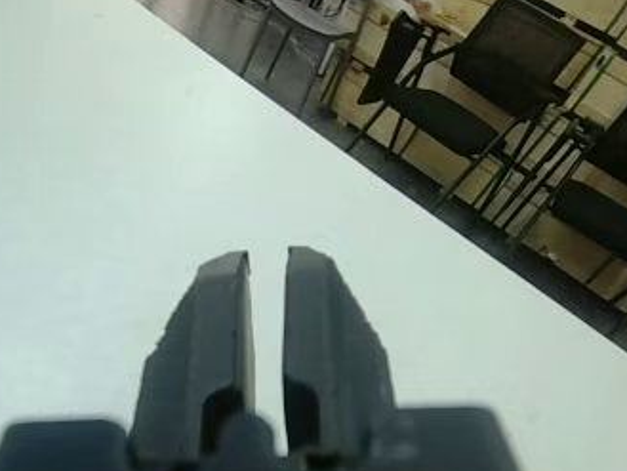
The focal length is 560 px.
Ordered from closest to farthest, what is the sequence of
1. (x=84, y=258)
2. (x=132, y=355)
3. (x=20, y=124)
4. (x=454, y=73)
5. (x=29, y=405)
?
(x=29, y=405) → (x=132, y=355) → (x=84, y=258) → (x=20, y=124) → (x=454, y=73)

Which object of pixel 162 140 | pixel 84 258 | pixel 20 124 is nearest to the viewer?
pixel 84 258

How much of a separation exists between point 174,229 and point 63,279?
99mm

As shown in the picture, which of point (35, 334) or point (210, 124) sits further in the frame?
point (210, 124)

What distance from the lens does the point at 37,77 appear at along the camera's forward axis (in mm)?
485

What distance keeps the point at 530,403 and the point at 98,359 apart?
1.001ft

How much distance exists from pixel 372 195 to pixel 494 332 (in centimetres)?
18.9

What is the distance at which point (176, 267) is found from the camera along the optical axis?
358mm

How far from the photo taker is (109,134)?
0.46 metres

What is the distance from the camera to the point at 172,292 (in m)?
0.34

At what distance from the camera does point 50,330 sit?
0.27 metres

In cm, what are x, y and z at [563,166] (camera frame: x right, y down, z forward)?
(94.6, -25.5, 227.5)

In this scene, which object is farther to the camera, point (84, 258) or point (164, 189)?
point (164, 189)

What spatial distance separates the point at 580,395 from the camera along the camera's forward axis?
0.45m

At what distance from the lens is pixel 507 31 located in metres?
2.33

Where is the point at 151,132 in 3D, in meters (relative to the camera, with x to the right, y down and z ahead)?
(-0.141, -0.089, 0.492)

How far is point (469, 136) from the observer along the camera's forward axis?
204.3 centimetres

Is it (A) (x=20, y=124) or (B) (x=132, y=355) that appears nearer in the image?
(B) (x=132, y=355)

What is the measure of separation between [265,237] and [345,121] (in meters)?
2.35

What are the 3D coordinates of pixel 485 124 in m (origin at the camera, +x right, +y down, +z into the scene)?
(0.632, -0.405, 2.206)

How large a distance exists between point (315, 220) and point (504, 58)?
2.06 metres

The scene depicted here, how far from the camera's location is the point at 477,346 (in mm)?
444

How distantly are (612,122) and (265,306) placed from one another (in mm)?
2134
